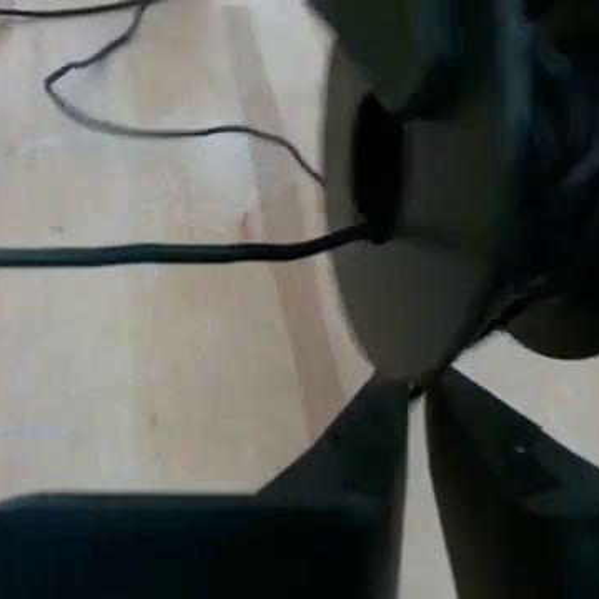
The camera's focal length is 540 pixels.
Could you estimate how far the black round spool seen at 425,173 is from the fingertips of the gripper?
5.1 cm

